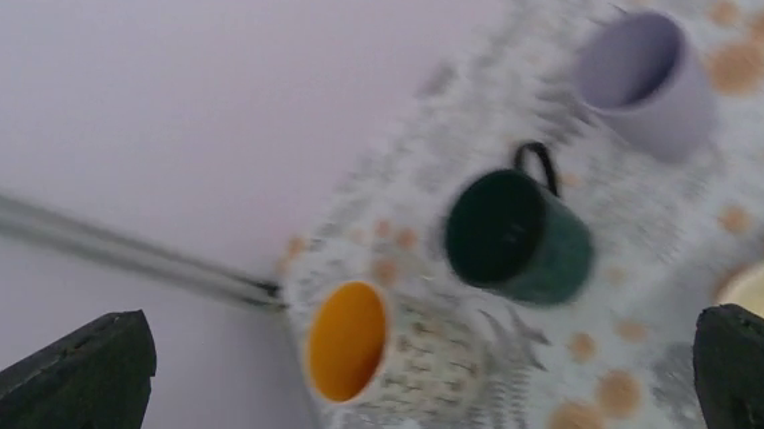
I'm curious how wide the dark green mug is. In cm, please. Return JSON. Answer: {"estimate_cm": 9.4}
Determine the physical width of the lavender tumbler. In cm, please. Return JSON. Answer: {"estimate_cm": 6.8}
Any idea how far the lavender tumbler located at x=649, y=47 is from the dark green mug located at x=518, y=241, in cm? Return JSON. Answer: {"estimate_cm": 18.1}
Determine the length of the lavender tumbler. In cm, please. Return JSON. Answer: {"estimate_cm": 11.1}
